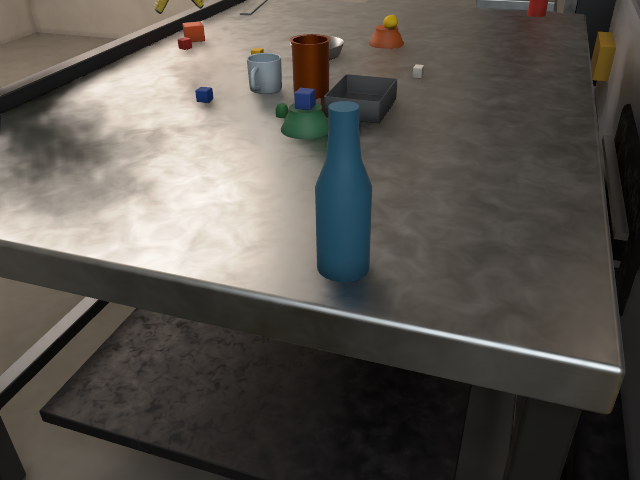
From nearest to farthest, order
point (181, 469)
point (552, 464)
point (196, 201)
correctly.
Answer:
point (552, 464) < point (196, 201) < point (181, 469)

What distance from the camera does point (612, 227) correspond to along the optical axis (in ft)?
4.942

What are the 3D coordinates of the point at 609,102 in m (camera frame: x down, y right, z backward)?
(-0.546, 1.150, -2.380)

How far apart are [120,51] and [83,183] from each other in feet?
2.738

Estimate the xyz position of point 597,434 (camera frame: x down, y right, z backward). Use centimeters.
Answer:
(41.9, 59.8, -129.0)

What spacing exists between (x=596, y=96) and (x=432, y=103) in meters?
1.800

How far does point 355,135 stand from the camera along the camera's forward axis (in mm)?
741

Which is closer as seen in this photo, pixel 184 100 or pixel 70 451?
pixel 184 100

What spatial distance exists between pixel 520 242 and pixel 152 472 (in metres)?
1.172

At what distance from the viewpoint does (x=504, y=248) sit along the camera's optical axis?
896mm

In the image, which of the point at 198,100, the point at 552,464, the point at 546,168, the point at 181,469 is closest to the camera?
the point at 552,464

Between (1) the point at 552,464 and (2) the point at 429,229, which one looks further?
(2) the point at 429,229

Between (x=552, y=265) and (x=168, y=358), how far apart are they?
1.105m

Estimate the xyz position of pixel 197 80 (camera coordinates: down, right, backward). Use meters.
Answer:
(-0.427, -0.328, -1.602)

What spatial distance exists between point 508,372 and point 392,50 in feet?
4.289

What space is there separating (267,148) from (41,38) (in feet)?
17.017

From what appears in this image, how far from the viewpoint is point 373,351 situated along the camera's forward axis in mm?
794

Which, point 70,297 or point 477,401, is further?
point 70,297

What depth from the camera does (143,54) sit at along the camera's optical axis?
5.989ft

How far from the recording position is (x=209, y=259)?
0.885 m

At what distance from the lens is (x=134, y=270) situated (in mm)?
871

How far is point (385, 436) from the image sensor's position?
4.571 ft

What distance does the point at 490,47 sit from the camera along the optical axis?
1.826 metres
